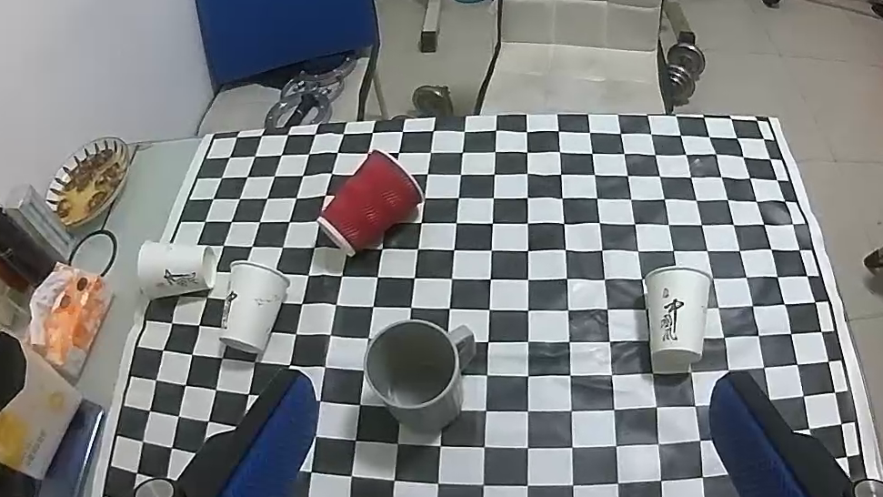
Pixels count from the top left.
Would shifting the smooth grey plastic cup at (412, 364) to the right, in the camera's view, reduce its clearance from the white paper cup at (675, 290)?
yes

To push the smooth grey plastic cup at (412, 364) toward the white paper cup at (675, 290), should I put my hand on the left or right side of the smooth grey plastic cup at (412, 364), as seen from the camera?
left

